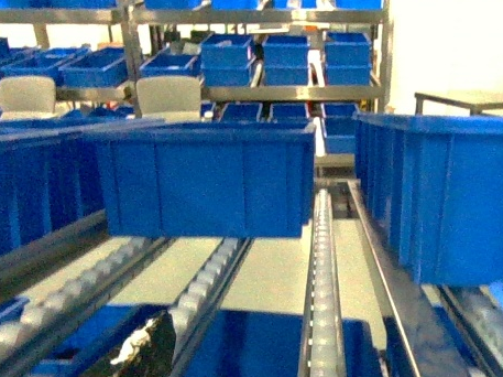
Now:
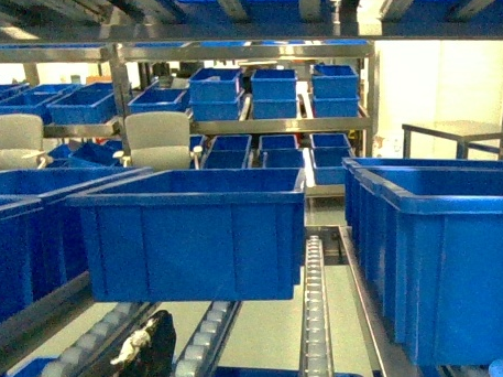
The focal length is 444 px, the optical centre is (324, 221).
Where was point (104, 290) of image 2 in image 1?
[119, 223]
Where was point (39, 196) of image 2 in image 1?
[56, 130]
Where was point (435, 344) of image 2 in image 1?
[437, 264]
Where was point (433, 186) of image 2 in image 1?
hidden
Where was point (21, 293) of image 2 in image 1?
[40, 222]
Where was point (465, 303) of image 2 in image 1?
[467, 224]
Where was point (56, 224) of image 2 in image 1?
[73, 159]
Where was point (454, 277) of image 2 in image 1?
[457, 197]
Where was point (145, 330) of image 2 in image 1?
on the gripper
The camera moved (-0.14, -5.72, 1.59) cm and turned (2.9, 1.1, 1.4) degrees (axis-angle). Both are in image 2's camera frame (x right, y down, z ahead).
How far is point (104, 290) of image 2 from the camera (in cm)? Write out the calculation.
In image 1: (119, 223)
Lens distortion: small
Without the rotation = (119, 223) rotated by (-2.9, -1.1, -1.4) degrees = (109, 251)
Disparity in y = 251 - 290 = -39 px
Pixels from centre = 251 - 221 = 30 px
Depth = (focal length * move down - pixels from centre * move ahead) / disparity = (444 * (-5.72) - 30 * 1.59) / (-39) = (-2539.68 - 47.7) / (-39) = -2587.38 / (-39) = 66.3 cm
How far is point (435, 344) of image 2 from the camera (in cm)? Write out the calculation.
In image 1: (437, 264)
Lens distortion: small
Without the rotation = (437, 264) rotated by (-2.9, -1.1, -1.4) degrees = (430, 284)
Disparity in y = 284 - 344 = -60 px
Pixels from centre = 284 - 221 = 63 px
Depth = (focal length * move down - pixels from centre * move ahead) / disparity = (444 * (-5.72) - 63 * 1.59) / (-60) = (-2539.68 - 100.17) / (-60) = -2639.85 / (-60) = 44.0 cm
